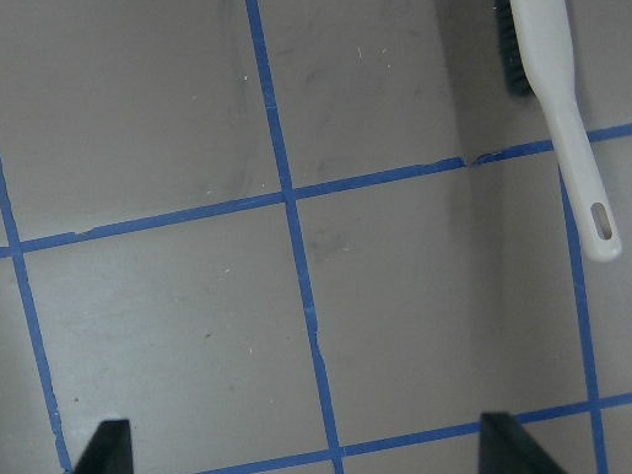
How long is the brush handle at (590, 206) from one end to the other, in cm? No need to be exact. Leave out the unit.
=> 12
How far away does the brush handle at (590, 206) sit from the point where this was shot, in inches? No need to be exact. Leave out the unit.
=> 16
